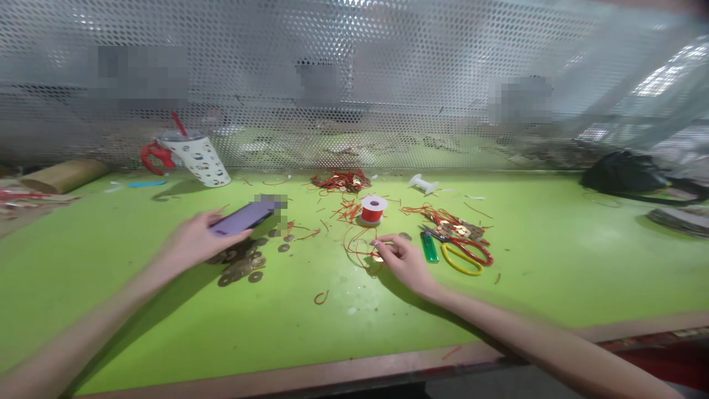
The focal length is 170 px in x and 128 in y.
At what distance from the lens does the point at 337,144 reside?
2.724ft

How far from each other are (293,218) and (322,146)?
0.56 meters

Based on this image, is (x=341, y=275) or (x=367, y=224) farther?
(x=367, y=224)

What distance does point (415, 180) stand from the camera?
22.22 inches

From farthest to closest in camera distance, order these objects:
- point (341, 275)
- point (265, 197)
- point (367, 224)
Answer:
point (367, 224) > point (265, 197) > point (341, 275)

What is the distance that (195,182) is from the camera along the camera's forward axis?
20.76 inches

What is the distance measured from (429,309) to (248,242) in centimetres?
36.2

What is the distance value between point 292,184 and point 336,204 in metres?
0.18

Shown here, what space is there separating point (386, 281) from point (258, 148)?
0.76 m

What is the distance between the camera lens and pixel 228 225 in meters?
0.34

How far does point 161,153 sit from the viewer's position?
1.305 feet

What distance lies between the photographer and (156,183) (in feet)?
1.70

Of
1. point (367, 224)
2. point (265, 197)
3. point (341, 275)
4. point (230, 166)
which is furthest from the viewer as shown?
point (230, 166)

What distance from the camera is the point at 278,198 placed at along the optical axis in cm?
37.9

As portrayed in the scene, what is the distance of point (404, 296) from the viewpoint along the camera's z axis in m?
0.28

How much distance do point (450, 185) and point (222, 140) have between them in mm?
944

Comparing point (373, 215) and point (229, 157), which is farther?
point (229, 157)

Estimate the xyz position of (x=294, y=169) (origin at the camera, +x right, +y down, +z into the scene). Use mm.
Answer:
(-224, -142, 623)

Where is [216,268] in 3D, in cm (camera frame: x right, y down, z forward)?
(-25.1, 16.5, 31.0)

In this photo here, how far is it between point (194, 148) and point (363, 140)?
64.3cm

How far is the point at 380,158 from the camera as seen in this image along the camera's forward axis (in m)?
0.88

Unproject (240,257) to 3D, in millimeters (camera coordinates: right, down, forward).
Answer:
(-221, 146, 330)
